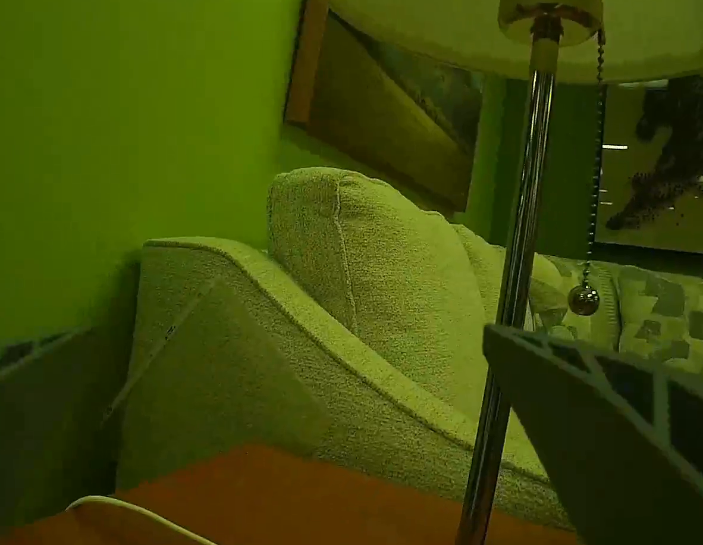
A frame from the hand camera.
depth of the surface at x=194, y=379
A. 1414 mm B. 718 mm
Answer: B. 718 mm
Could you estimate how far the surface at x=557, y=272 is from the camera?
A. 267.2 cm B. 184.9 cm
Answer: B. 184.9 cm
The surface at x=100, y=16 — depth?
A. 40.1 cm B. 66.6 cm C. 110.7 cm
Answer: B. 66.6 cm
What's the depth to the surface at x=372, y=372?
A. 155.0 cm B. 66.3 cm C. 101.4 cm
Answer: B. 66.3 cm
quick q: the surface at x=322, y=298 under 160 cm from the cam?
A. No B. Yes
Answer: B. Yes
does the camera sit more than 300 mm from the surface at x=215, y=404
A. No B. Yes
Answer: B. Yes
